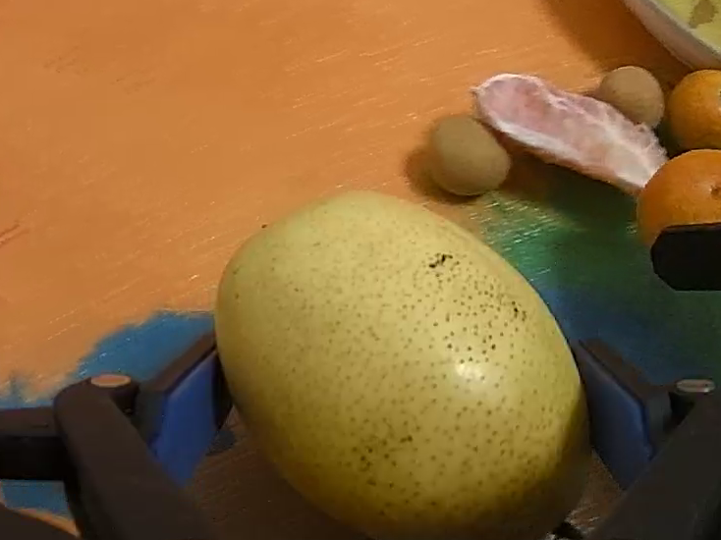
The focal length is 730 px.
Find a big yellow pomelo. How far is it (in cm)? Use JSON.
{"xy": [395, 326], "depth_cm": 11.4}
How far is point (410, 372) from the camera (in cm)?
11.0
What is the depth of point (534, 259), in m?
0.246
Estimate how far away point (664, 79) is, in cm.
31.8
